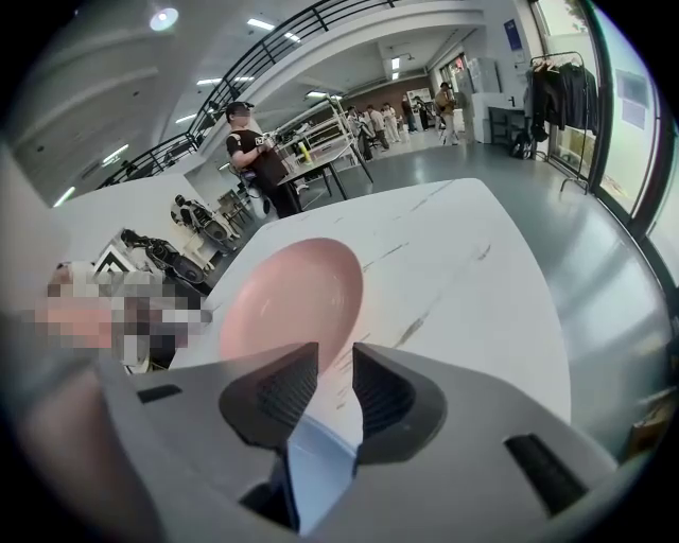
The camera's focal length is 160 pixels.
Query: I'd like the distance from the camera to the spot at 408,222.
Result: 26.0 centimetres
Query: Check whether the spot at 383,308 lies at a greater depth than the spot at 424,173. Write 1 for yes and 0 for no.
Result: 0
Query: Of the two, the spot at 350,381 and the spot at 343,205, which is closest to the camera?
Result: the spot at 350,381
